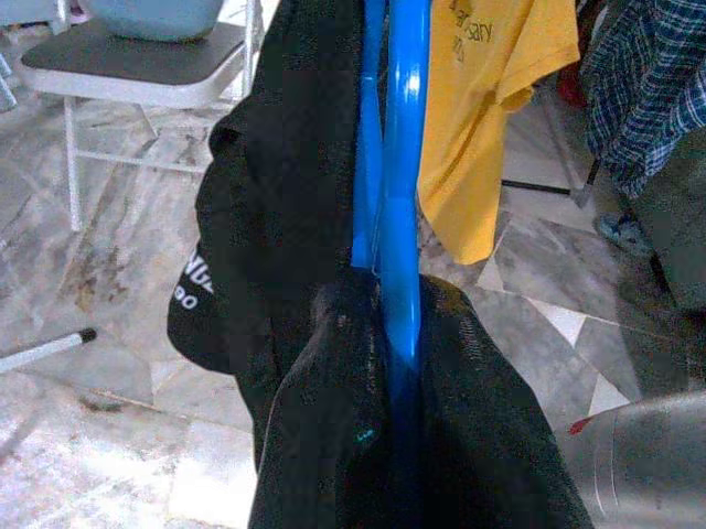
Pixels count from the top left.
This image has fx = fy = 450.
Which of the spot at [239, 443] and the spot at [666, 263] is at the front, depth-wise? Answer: The nearer one is the spot at [239, 443].
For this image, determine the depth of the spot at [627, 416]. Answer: That's 12 inches.
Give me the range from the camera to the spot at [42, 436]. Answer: Approximately 31 inches.
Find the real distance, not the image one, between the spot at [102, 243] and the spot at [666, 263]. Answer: About 54 inches apart.
